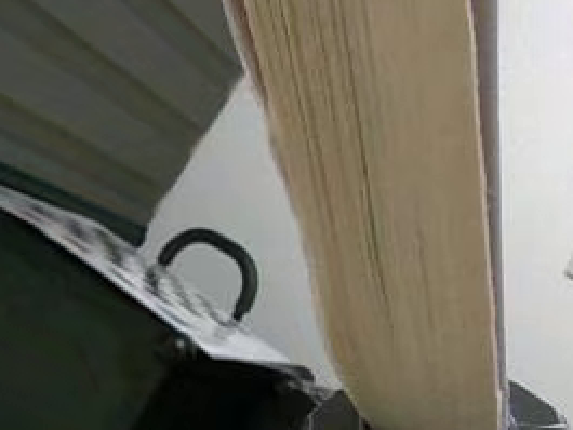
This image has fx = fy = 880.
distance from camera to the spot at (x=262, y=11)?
7.5 centimeters, roughly.

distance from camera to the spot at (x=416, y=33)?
7.1 centimeters, roughly.

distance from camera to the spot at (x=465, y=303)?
7.7 centimeters, roughly.

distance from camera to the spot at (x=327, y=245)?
8.0 centimeters, roughly.

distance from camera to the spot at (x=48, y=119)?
116.7 centimeters, roughly.

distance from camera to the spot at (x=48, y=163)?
120.4 centimeters, roughly.

